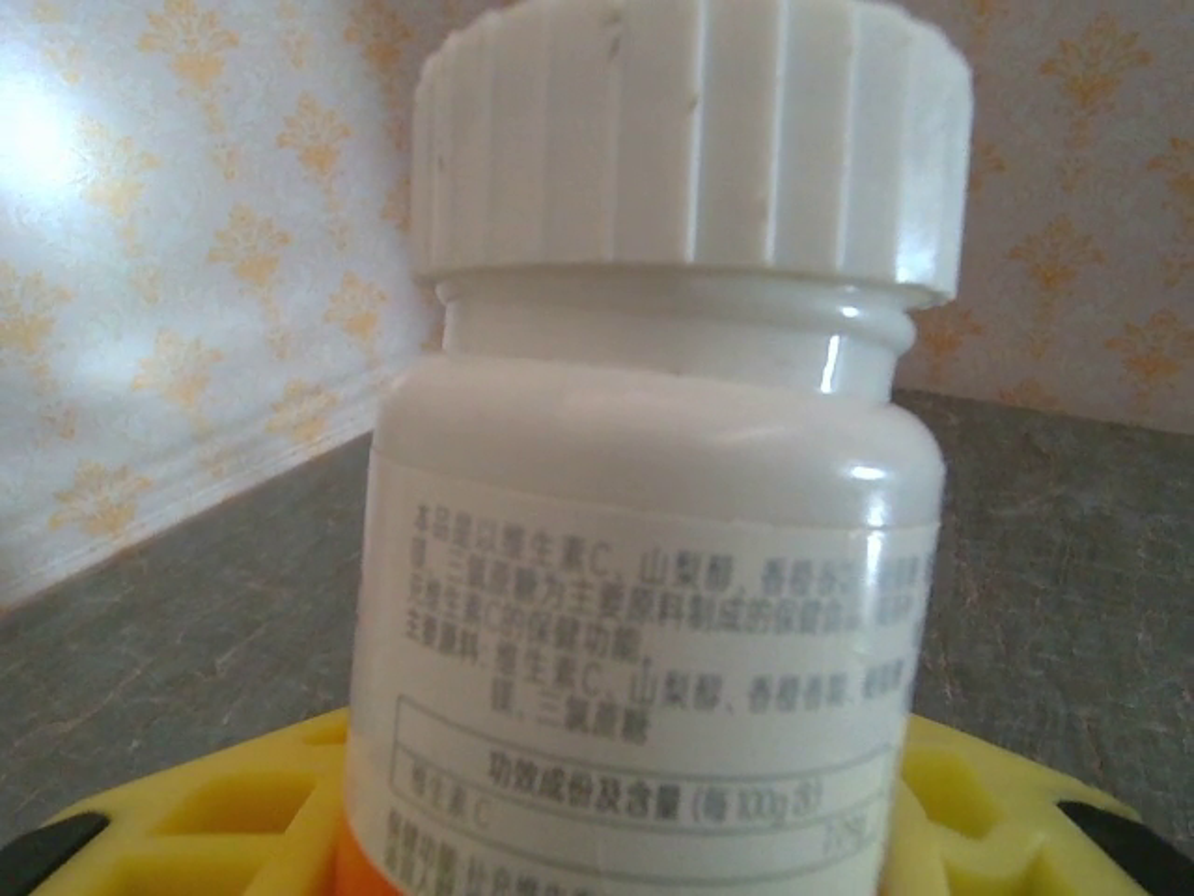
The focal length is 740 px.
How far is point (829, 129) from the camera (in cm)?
5.1
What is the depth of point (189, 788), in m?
0.066
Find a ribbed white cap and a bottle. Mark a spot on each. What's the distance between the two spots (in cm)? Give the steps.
Ribbed white cap: pixel (715, 135), depth ≈ 5.0 cm
Bottle: pixel (657, 493), depth ≈ 4.9 cm
Offset across the image ≈ 2.5 cm
Depth offset = 5.0 - 4.9 = 0.1 cm
Total distance = √(offset across the image² + depth offset²) = √(2.5² + 0.1²) = 2.5 cm
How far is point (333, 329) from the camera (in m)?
0.560
